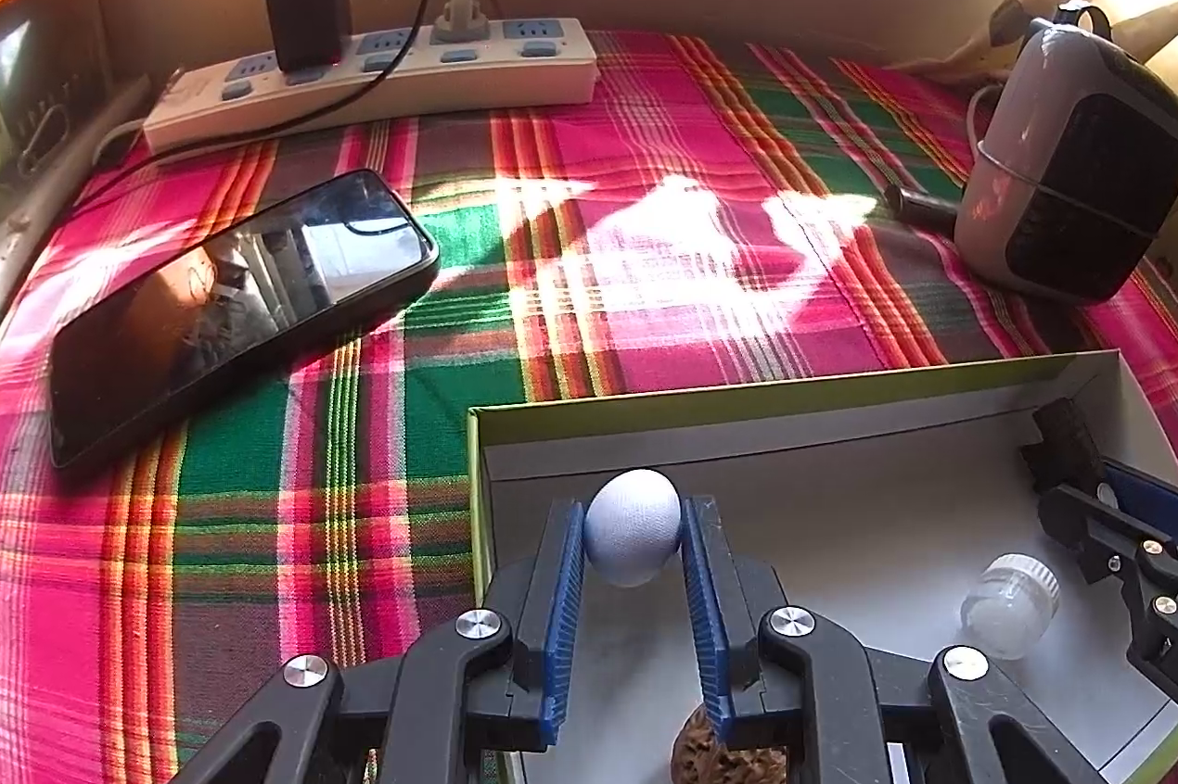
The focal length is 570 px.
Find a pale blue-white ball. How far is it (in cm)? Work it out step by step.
Pixel: (633, 526)
Opposite edges: (632, 470), (632, 587)
Span in pixels = 587 - 470 = 117 px
Actual span ≈ 2.4 cm
Depth = focal length * actual span / span in pixels = 570 * 2.4 / 117 = 11.7 cm
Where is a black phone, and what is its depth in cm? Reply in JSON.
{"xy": [232, 304], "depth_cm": 15.8}
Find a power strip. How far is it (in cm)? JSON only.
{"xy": [364, 69], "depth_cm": 23.8}
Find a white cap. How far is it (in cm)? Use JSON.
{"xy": [1034, 572], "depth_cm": 12.0}
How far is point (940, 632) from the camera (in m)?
0.134
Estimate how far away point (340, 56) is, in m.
0.242
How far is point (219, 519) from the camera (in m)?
0.127
